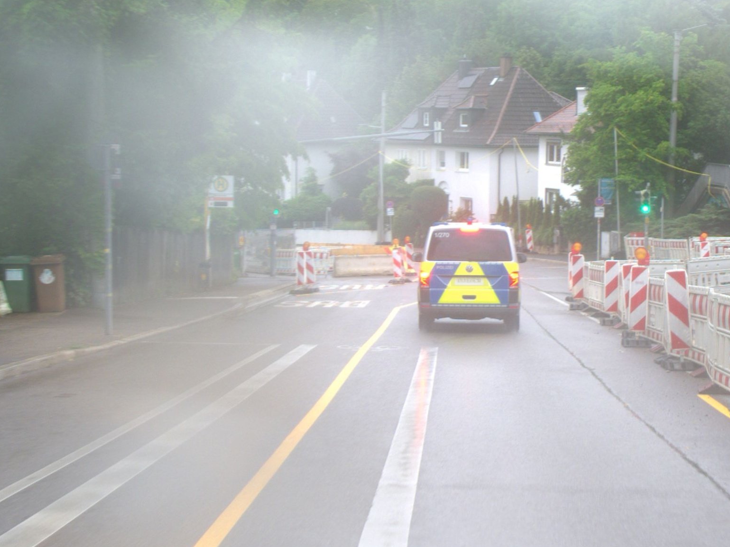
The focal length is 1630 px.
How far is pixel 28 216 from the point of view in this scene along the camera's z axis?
31.5 meters

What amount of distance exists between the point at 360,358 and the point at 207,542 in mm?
13880

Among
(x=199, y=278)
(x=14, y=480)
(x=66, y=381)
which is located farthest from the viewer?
(x=199, y=278)

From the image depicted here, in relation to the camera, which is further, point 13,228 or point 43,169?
point 43,169

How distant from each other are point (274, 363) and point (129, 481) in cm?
1026

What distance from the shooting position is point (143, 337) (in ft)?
82.3

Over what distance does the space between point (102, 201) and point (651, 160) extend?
45.9 m

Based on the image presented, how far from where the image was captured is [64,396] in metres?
16.5

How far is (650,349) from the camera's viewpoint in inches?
1003

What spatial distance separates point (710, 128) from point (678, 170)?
287cm

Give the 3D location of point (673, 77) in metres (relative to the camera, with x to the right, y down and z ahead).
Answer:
(13.83, -8.75, 72.81)

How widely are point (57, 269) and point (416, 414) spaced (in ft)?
54.0

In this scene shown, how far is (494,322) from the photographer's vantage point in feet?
93.1

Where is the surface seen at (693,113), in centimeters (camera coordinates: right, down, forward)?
(1445, -698, 7137)

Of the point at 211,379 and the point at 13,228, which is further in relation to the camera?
the point at 13,228

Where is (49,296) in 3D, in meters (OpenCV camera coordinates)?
(-6.13, 0.45, 31.56)

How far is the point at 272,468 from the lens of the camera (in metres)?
11.3

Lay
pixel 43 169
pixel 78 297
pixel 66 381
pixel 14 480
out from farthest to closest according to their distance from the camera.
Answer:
pixel 43 169
pixel 78 297
pixel 66 381
pixel 14 480

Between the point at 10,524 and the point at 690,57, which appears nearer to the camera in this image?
the point at 10,524

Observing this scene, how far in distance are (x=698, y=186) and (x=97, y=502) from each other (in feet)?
236

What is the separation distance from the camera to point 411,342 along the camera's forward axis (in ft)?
85.6

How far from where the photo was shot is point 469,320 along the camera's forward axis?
28325mm

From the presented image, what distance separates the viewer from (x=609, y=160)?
7155 centimetres
